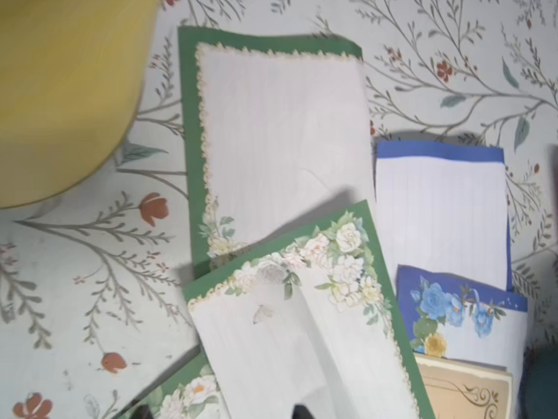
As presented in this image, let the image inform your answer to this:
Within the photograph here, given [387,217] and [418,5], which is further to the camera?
[418,5]

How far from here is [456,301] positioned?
9.83 inches

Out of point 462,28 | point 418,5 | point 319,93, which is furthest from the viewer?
point 462,28

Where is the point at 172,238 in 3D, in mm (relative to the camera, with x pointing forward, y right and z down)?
(168, -57, 14)

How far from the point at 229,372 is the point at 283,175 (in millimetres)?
109

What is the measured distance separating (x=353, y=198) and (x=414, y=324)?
3.47 inches

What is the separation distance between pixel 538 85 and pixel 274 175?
268 mm

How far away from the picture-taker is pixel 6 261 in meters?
0.129

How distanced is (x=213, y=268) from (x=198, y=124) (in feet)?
0.246

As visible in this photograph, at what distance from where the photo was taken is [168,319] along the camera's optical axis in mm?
162

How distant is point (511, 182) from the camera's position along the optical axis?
30.5cm

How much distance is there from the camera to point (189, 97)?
0.182m

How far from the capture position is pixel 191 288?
165mm

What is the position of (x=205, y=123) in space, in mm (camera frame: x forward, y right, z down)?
(184, -42, -45)

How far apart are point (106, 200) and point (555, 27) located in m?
0.409

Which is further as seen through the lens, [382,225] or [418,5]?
[418,5]

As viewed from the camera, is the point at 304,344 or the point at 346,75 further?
the point at 346,75

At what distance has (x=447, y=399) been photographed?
0.235 metres

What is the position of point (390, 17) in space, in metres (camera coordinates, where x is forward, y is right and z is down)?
(0.262, 0.075, -0.126)

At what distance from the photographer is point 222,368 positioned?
167 millimetres

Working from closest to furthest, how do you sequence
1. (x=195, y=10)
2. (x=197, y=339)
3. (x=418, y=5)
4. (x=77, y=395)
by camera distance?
1. (x=77, y=395)
2. (x=197, y=339)
3. (x=195, y=10)
4. (x=418, y=5)

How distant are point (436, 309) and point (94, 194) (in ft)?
0.743

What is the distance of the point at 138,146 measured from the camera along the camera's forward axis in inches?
6.49
